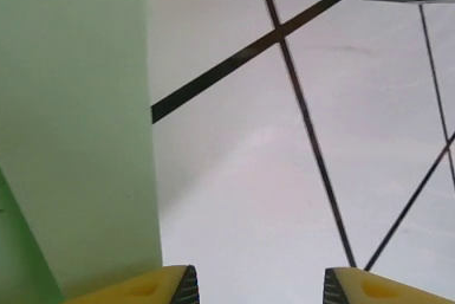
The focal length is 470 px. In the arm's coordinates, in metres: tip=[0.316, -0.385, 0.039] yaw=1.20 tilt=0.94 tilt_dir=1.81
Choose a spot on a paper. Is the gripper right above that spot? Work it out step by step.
Paper: pixel (32, 68)
Going straight down, the gripper lands at: (171, 260)
Gap right in the picture ≈ -0.034 m
Gap up in the picture ≈ 0.044 m
Picture right, in the arm's axes = (cos(yaw), sin(yaw)) = (cos(1.20), sin(1.20)) = (0.362, 0.932)
Picture up, in the arm's axes = (-sin(yaw), cos(yaw)) = (-0.932, 0.362)
Move = gap right × picture right + gap up × picture up = -0.034 × (0.362, 0.932) + 0.044 × (-0.932, 0.362) = (-0.053, -0.016) m
New position = tip + move = (0.316, -0.385) + (-0.053, -0.016) = (0.263, -0.401) m
Distance to move = √((-0.053)² + (-0.016)²) = 0.055 m
Lined up (within 0.02 m)? 0.055 ≥ 0.02, so no
